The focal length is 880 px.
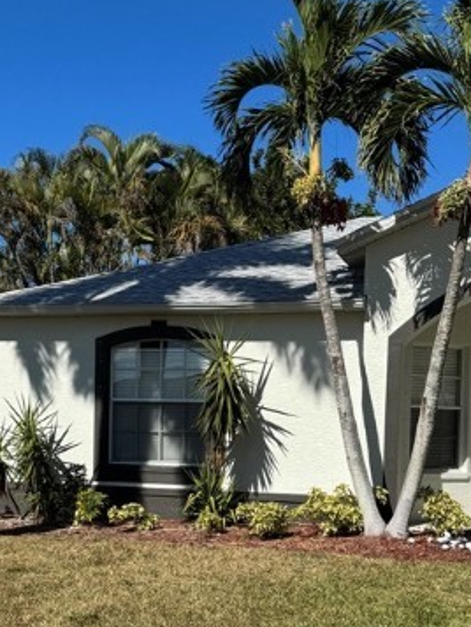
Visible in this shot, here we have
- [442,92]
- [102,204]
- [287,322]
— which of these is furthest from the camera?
[102,204]

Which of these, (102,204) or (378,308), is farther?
(102,204)

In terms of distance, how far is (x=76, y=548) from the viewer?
9.84m

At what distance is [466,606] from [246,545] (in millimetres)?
3681

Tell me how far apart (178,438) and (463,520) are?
13.8ft

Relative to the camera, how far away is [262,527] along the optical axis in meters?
10.6

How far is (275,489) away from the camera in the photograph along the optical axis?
11868 mm

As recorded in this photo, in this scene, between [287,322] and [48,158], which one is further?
[48,158]

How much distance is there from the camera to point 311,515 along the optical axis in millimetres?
11024

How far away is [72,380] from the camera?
512 inches

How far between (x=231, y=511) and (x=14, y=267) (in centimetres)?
1800

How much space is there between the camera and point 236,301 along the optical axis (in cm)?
1215

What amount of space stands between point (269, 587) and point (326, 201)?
15.9ft

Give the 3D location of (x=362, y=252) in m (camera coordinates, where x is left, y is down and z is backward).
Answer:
(-1.65, -0.76, -11.64)

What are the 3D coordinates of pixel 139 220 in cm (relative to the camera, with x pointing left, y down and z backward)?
(300, -284, -2806)

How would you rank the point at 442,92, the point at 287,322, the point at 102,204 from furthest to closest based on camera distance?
1. the point at 102,204
2. the point at 287,322
3. the point at 442,92

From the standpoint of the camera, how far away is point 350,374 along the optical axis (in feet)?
38.4

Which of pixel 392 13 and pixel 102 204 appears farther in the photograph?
pixel 102 204

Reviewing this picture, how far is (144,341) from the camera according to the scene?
1282 cm

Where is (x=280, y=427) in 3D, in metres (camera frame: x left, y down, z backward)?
(-0.62, 1.57, -11.95)

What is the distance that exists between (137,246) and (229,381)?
17.6 meters

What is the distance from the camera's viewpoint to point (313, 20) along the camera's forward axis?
10.1m

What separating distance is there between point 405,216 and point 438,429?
314 cm
